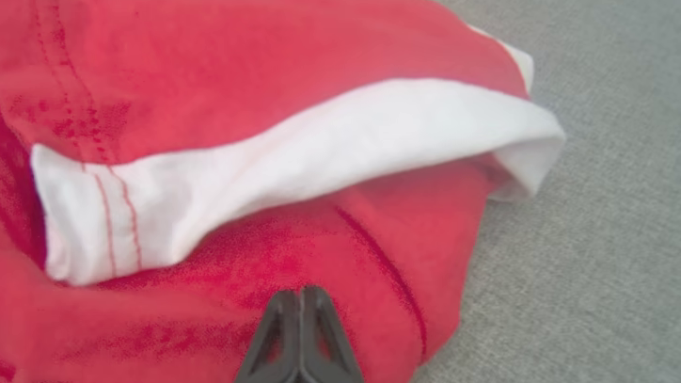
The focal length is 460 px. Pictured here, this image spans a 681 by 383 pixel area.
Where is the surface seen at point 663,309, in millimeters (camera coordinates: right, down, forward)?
(97, 36, 146)

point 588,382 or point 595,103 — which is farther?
point 595,103

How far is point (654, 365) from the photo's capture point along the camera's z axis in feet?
0.444

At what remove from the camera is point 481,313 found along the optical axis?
0.143 meters

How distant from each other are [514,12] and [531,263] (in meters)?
0.127

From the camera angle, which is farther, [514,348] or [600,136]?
[600,136]

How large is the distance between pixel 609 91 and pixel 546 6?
51 mm

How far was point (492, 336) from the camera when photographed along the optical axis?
139 millimetres

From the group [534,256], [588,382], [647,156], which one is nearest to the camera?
[588,382]

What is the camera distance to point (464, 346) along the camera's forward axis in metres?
0.137

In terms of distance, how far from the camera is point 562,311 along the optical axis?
0.144 m

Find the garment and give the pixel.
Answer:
(218,71)

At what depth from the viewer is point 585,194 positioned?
0.171 meters

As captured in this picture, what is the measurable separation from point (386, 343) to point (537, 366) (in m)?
0.058

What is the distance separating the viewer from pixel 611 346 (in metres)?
0.138

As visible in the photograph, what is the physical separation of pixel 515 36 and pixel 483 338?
5.60 inches

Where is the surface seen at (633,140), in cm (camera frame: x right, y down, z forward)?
(11.0, -1.9, 18.7)

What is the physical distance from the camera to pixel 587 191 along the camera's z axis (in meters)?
0.172
